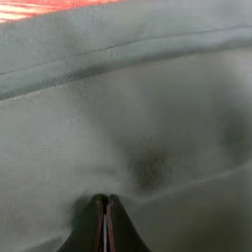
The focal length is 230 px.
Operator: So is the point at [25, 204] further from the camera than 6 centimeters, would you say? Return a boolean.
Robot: true
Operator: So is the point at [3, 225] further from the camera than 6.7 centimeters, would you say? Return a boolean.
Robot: true
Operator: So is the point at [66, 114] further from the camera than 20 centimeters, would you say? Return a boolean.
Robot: false
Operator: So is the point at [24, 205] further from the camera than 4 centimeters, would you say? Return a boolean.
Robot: true
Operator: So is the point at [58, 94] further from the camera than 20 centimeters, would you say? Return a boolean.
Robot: false
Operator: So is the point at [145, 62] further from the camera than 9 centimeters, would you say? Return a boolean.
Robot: true
